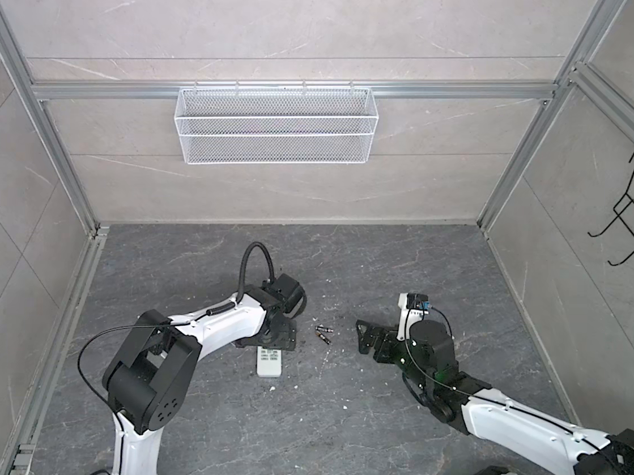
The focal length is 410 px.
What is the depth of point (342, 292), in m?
1.075
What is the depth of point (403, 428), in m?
0.860
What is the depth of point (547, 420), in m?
0.523
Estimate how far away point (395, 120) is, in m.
1.010
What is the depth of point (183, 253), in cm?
116.2
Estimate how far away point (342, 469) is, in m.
0.809
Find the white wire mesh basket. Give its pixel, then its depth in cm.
(241, 133), 89.6 cm
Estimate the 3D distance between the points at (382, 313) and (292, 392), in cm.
30.7
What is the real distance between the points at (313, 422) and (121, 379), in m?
0.477
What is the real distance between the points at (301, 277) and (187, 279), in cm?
30.6
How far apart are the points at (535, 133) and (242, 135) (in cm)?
71.7
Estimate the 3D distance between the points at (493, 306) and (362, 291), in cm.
33.1
